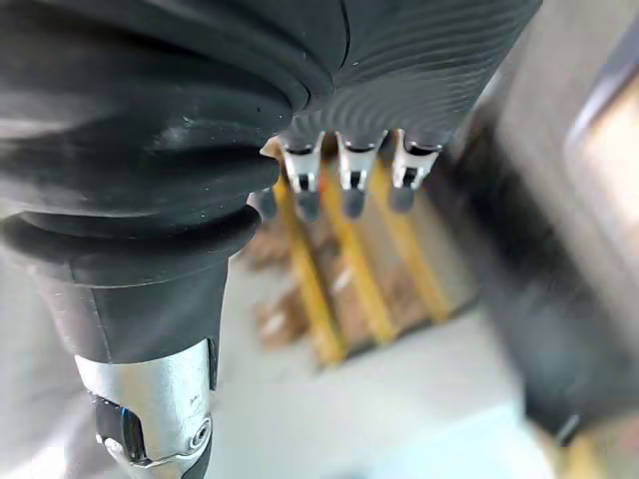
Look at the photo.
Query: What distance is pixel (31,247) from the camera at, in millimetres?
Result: 62 mm
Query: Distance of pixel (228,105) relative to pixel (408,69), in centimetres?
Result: 4.3 cm
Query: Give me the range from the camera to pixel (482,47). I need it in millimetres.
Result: 63 mm
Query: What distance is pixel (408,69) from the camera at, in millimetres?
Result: 68 mm
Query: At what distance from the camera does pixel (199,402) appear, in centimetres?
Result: 10.9 cm
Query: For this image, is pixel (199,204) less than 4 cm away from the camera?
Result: no
